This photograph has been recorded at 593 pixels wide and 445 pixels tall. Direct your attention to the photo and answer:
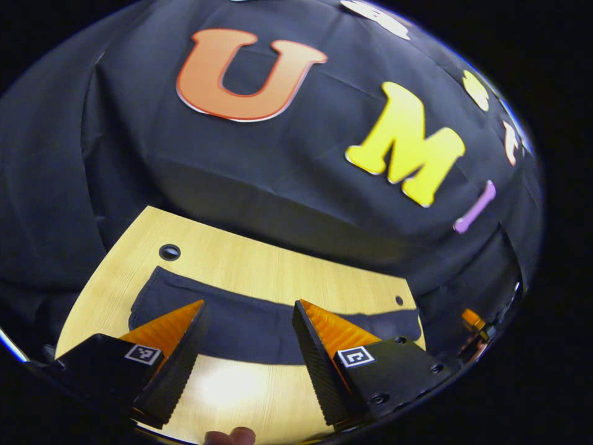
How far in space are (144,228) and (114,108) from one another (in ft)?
1.35

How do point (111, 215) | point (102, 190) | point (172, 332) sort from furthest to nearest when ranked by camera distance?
point (111, 215)
point (102, 190)
point (172, 332)

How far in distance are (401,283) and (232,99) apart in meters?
1.00

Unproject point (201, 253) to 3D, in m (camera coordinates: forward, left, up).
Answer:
(0.448, 0.236, -0.090)

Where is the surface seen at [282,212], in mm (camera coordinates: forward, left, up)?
(543, 38, 30)

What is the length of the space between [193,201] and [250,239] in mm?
217

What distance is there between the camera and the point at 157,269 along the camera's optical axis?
0.34 m

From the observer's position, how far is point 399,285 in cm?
77.8

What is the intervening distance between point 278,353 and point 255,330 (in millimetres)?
74

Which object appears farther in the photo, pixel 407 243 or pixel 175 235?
pixel 407 243

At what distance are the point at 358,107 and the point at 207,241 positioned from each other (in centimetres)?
54.8

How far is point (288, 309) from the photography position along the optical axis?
42.9cm

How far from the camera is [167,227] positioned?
45.9 centimetres

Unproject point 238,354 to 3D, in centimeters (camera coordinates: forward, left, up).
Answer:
(28.3, 9.4, -28.5)

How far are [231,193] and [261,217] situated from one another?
4.50 inches

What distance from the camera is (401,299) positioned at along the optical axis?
2.264 ft

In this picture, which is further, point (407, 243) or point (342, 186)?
point (407, 243)

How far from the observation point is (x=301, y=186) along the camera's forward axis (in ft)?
1.62

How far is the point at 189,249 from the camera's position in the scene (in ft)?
1.45

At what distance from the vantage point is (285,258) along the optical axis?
590 mm

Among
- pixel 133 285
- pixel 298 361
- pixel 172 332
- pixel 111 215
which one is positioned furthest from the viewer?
pixel 111 215

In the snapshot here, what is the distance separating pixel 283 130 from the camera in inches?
15.73

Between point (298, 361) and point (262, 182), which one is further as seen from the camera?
point (262, 182)
